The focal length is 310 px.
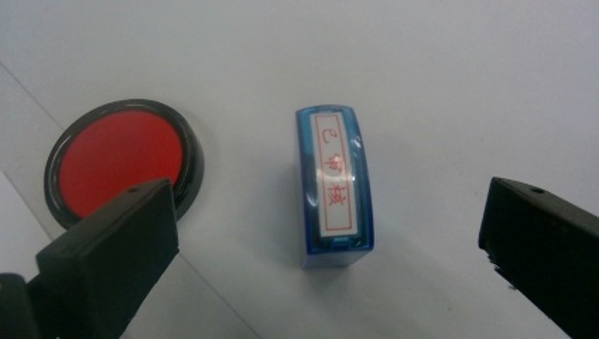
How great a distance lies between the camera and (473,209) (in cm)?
14.3

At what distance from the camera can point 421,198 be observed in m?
0.145

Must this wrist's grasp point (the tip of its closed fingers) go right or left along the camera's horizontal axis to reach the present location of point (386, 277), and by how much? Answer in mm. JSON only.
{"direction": "right", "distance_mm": 29}

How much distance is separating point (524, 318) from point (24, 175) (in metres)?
0.237

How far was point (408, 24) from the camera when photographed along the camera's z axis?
183 millimetres

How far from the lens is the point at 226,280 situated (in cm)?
13.3

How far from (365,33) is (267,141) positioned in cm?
9.0

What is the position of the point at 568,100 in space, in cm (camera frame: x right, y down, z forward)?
(14.5, -3.6, 16.3)

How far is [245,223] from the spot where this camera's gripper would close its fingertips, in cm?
4.8

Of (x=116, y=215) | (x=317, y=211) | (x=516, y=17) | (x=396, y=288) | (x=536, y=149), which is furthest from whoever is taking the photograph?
(x=516, y=17)

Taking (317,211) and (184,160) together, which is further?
(184,160)

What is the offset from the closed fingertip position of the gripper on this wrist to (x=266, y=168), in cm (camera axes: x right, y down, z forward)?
(-2.5, -0.7, 3.8)

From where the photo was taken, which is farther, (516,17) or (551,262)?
(516,17)

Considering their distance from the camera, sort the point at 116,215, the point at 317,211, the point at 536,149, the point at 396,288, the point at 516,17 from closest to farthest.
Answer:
the point at 116,215
the point at 317,211
the point at 396,288
the point at 536,149
the point at 516,17

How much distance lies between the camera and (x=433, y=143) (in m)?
0.155

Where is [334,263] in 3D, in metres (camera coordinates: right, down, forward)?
(0.013, 0.036, 0.116)

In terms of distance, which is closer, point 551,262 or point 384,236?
point 551,262

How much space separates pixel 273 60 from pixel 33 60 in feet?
0.452

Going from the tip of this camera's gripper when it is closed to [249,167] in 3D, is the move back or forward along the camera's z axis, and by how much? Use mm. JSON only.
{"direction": "forward", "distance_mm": 39}

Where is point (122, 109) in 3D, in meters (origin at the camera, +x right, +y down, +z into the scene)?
(-0.086, -0.029, 0.149)

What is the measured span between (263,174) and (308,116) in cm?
5.9

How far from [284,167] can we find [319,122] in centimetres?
5.8

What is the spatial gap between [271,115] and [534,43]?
15.9cm

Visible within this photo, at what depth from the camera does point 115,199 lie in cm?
7.5

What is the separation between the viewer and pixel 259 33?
7.13 inches

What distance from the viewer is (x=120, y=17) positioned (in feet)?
0.610

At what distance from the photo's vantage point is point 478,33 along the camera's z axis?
0.593 ft
